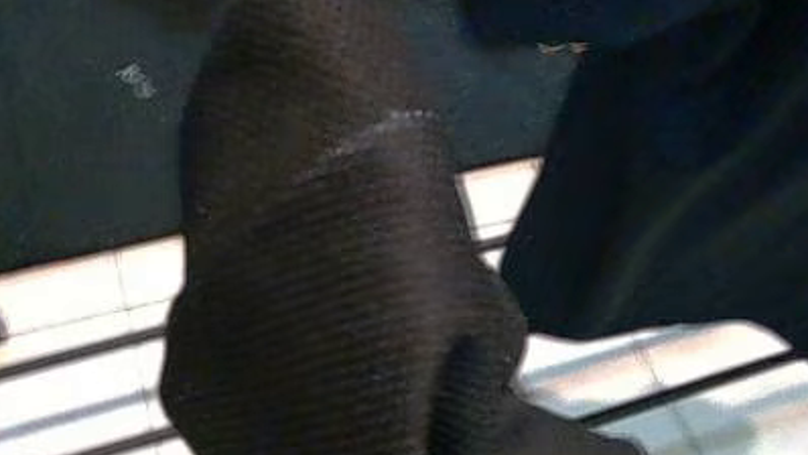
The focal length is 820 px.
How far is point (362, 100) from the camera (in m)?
0.067
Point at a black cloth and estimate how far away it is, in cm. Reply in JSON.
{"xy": [344, 348], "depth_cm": 6.2}
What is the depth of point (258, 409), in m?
0.066
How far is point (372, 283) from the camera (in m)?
0.062
